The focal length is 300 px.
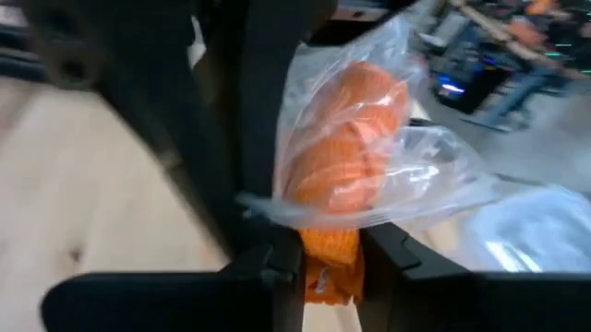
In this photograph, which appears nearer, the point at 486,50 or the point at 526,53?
the point at 526,53

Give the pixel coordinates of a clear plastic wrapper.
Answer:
(434, 175)

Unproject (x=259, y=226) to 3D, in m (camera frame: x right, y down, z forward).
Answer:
(-0.009, 0.015, 0.074)

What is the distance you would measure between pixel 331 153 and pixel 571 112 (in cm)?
489.9

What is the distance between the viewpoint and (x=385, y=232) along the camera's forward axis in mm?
77

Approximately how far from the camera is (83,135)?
0.312 m

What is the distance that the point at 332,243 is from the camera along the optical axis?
0.257ft

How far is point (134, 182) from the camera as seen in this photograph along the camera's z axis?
0.976 ft

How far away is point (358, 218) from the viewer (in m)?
0.084

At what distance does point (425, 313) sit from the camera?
52mm

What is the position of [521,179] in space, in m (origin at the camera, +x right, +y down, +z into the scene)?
(2.026, 0.119, 2.674)

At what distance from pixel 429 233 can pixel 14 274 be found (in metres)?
0.432

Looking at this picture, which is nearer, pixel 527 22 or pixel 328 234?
pixel 328 234

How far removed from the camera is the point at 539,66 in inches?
109.33

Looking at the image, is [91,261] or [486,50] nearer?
[91,261]

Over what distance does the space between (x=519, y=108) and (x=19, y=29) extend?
3.944m

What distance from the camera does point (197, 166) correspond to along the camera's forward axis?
0.065 metres

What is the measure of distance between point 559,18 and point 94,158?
355.2 cm

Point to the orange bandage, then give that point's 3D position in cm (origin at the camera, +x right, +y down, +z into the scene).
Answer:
(355, 138), at (1.8, -0.8, 8.9)
